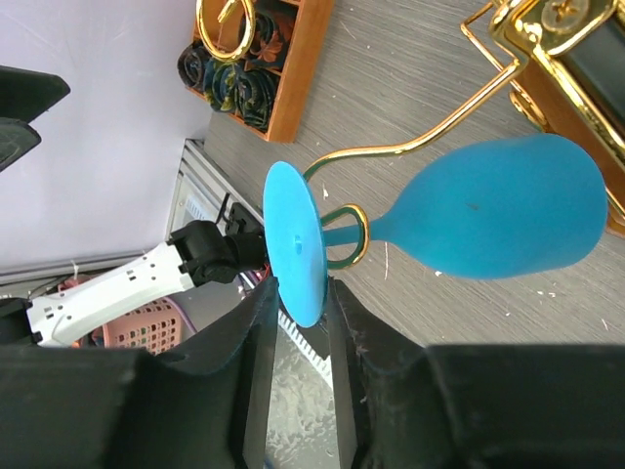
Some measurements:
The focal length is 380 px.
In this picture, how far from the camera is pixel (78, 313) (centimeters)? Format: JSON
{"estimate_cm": 47.5}
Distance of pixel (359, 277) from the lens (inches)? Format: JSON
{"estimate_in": 19.9}
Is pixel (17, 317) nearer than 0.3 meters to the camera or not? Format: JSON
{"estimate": false}
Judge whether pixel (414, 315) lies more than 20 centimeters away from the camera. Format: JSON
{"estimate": true}
